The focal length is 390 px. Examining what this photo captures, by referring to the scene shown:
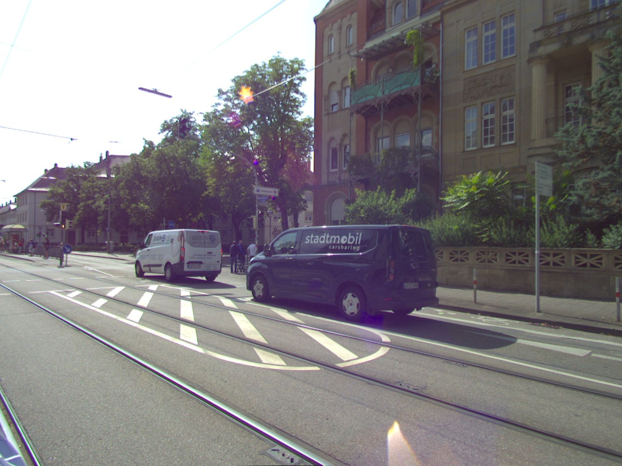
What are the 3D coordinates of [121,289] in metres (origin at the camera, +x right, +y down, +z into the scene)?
(-6.16, 1.79, 12.25)

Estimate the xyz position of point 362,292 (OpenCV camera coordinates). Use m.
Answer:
(0.99, 1.13, 7.62)

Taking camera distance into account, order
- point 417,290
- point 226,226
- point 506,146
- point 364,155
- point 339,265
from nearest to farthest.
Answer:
point 417,290
point 339,265
point 506,146
point 364,155
point 226,226

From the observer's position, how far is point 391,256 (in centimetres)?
729

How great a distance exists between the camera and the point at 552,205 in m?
13.6

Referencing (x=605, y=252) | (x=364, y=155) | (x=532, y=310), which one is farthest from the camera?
(x=364, y=155)

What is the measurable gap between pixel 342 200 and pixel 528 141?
35.7 feet

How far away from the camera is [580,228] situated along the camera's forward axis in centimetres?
1271

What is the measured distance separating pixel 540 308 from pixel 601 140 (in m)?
5.50

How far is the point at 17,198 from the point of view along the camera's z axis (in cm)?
7258

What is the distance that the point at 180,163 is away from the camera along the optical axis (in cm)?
3506

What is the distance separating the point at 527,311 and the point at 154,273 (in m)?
12.6

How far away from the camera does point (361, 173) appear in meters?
22.0

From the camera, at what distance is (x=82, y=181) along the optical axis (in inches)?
2508

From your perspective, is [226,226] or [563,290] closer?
[563,290]

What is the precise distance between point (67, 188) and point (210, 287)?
66235mm

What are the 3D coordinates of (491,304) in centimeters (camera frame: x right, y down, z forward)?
(489, 188, 1088)

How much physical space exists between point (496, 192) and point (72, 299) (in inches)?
576

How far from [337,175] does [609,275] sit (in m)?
16.5

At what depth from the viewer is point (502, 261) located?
14.1 m

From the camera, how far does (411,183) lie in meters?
20.2

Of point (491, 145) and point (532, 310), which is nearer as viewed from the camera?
point (532, 310)
